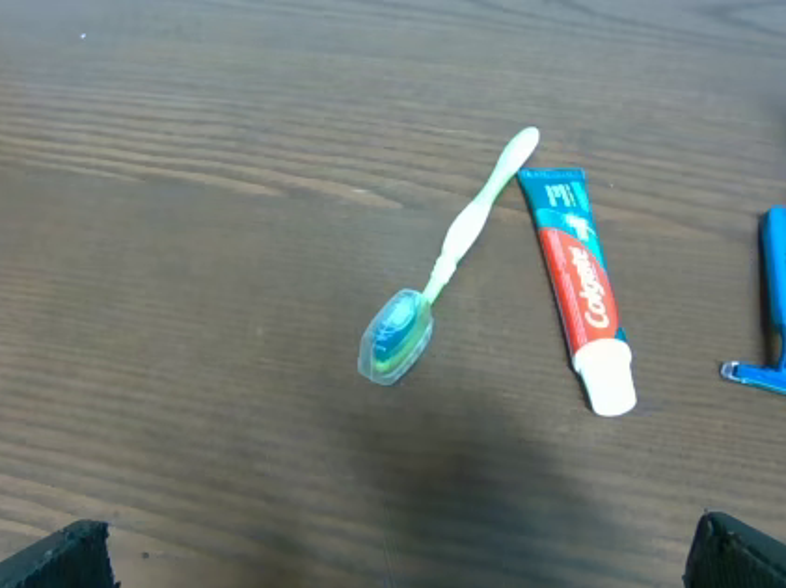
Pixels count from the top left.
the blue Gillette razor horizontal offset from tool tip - 15.6 centimeters to the right
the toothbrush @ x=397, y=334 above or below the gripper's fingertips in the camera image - above
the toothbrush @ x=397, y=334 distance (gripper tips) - 14.4 centimeters
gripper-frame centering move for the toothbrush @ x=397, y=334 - 0.4 centimeters to the right / 3.0 centimeters down
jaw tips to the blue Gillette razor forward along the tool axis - 13.4 centimeters
